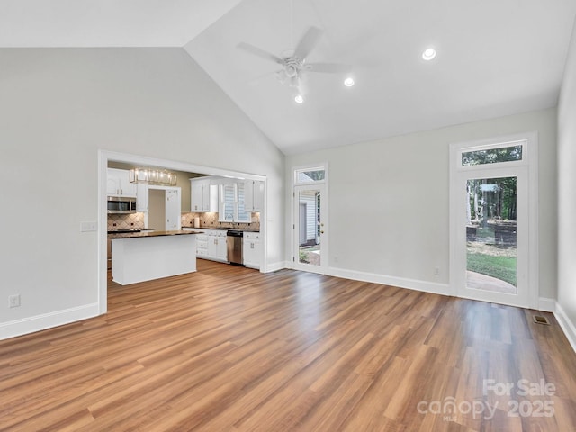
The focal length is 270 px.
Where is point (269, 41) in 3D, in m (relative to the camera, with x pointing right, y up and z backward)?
(-0.27, 2.52, -3.87)

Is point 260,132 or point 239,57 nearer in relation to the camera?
point 239,57

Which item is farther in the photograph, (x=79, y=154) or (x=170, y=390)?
(x=79, y=154)

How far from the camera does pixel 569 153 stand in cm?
291

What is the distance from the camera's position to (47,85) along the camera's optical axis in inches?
124

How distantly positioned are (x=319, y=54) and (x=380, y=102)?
1271mm

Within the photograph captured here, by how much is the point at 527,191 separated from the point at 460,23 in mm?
2463

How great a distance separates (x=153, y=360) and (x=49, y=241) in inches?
80.1

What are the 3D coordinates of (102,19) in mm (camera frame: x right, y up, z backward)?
(-1811, 1916, -2604)

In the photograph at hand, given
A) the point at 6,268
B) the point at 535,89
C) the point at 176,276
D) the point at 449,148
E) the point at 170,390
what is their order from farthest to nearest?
the point at 176,276 → the point at 449,148 → the point at 535,89 → the point at 6,268 → the point at 170,390

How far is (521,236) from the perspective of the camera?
3.86 m

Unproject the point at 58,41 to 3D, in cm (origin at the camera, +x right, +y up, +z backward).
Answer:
(-251, 191, -293)

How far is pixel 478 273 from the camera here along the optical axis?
4.21 meters

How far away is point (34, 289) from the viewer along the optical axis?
310 centimetres

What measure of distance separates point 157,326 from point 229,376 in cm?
148

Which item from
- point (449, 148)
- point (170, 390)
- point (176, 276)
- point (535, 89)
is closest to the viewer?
point (170, 390)

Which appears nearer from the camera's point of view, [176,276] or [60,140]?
[60,140]

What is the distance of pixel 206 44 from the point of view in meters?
4.24

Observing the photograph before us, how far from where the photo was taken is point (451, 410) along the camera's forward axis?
6.05ft

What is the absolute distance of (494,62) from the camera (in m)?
3.31

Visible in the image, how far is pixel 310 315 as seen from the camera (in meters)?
3.57

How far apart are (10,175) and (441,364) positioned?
4.81 meters

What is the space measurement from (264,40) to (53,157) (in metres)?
3.14
